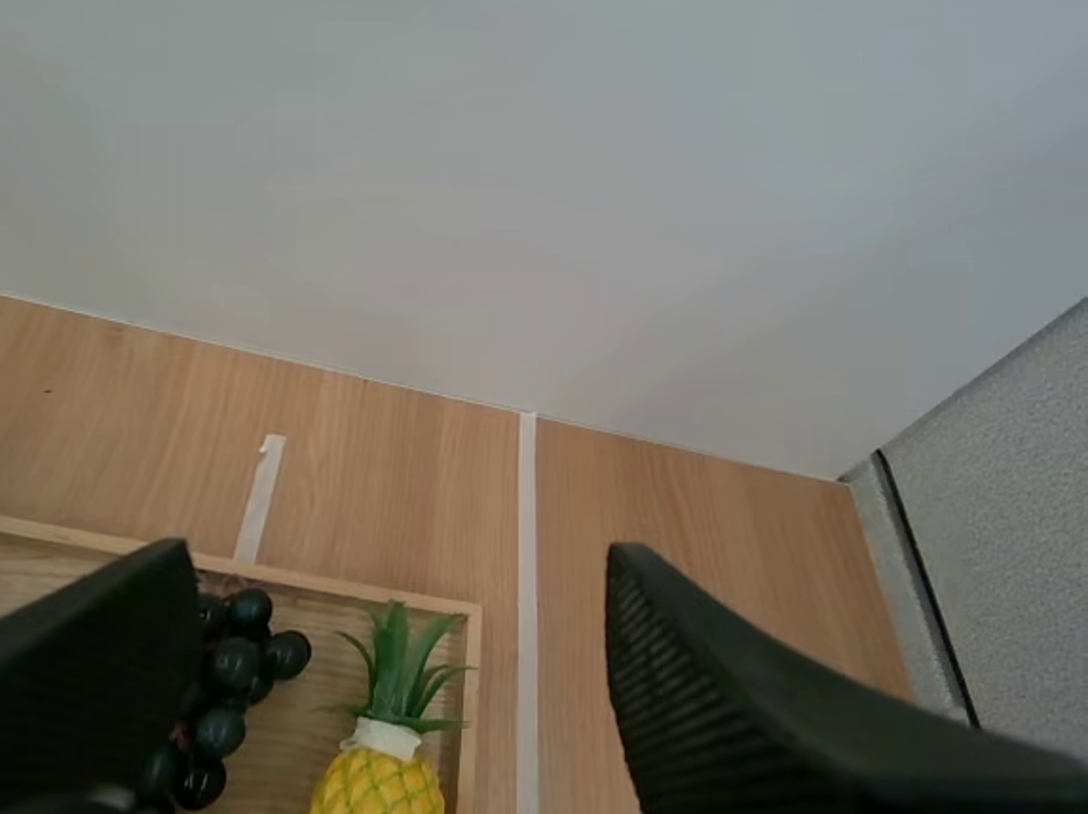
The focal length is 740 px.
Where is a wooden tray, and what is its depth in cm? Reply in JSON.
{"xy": [0, 562], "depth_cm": 35.3}
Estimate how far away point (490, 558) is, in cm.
44.4
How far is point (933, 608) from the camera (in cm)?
49.0
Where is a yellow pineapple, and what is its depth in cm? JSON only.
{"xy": [380, 780], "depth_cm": 29.9}
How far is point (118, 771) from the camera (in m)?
0.09
